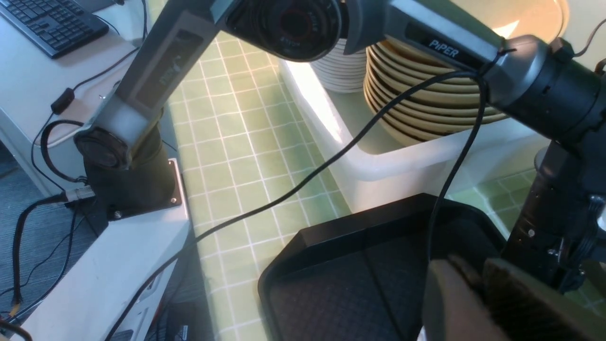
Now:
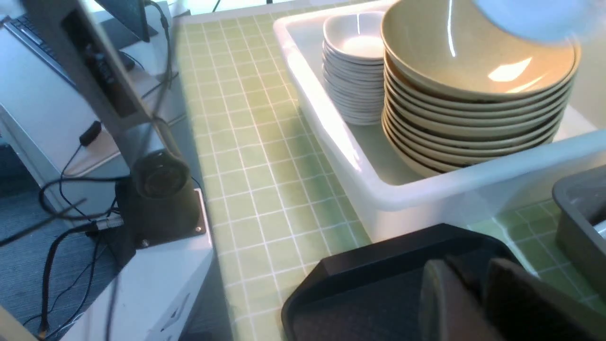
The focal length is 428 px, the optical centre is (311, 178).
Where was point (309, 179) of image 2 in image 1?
[289, 148]
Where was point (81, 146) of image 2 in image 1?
[53, 114]
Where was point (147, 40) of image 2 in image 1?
[121, 2]
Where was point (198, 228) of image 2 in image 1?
[173, 199]
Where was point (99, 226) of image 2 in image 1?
[69, 197]
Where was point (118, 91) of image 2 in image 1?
moved
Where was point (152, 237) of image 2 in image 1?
[125, 209]
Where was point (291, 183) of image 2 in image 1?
[270, 153]
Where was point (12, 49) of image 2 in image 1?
out of view
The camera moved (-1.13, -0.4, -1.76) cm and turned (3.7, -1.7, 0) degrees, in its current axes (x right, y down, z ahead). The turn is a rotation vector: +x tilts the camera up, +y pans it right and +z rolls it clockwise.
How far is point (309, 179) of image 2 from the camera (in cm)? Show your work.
In image 1: (289, 148)
Lens distortion: small
With the camera's turn undone = (289, 148) rotated by (-3.7, 1.7, 0) degrees = (302, 176)
Parallax in x = 302 - 309 = -7 px, too small to triangulate
Estimated depth ≈ 66.7 cm
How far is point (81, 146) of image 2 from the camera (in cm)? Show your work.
In image 1: (53, 114)
Lens distortion: small
With the camera's turn undone = (53, 114) rotated by (-3.7, 1.7, 0) degrees = (72, 143)
Parallax in x = 72 - 81 = -9 px, too small to triangulate
Estimated depth ≈ 95.3 cm
